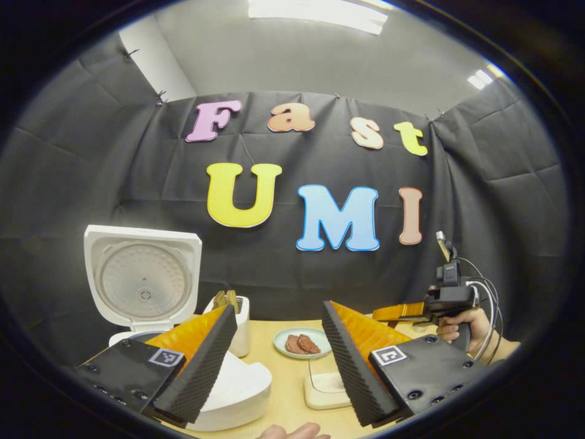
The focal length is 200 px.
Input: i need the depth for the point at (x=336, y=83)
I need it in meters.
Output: 1.79 m
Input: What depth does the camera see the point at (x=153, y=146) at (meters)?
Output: 0.84 m
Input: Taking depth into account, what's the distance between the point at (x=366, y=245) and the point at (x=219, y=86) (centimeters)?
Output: 265 cm
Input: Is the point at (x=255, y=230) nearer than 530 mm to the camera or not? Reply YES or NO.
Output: NO
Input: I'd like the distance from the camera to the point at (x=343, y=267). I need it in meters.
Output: 0.82 m
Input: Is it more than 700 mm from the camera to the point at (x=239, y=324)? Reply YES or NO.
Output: NO
